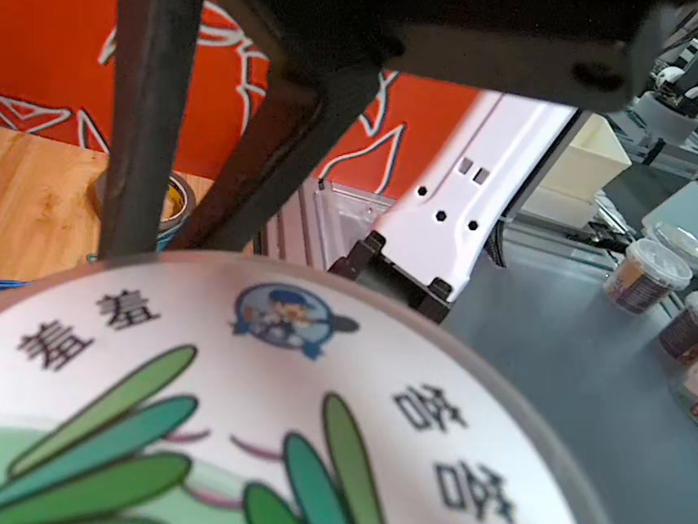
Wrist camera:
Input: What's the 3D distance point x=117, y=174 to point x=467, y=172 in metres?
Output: 0.32
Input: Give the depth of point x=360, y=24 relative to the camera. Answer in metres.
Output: 0.12
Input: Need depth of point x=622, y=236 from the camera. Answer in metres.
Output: 0.87
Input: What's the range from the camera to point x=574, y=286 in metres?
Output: 0.76
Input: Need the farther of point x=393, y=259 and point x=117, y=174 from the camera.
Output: point x=393, y=259
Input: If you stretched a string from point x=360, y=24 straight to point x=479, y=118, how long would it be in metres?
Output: 0.28
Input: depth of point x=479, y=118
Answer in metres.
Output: 0.38
